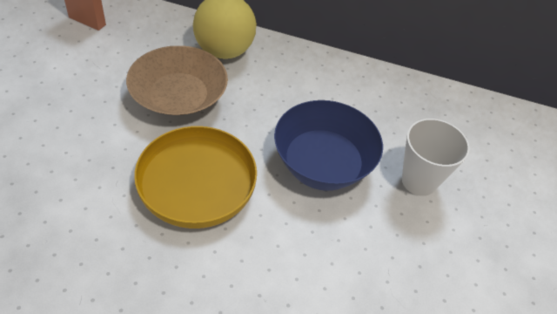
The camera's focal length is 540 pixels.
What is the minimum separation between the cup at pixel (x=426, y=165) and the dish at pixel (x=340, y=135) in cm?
1.9 centimeters

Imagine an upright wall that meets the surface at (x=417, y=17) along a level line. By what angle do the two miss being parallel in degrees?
0 degrees

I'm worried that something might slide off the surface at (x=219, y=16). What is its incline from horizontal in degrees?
36 degrees

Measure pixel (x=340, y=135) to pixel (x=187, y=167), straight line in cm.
15.1 centimeters

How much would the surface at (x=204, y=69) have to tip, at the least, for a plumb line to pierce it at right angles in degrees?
45 degrees

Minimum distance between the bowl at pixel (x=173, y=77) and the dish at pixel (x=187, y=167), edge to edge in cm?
1.2 centimeters

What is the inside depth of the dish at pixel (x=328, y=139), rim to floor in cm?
2.8 centimeters

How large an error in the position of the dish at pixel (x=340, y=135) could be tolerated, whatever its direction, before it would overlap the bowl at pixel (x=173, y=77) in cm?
6.4 centimeters

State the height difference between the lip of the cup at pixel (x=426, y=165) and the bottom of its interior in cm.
5.4 centimeters

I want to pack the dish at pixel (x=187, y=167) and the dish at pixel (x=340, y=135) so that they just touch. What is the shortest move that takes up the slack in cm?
2.2 centimeters

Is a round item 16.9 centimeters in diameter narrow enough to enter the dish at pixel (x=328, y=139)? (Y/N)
N

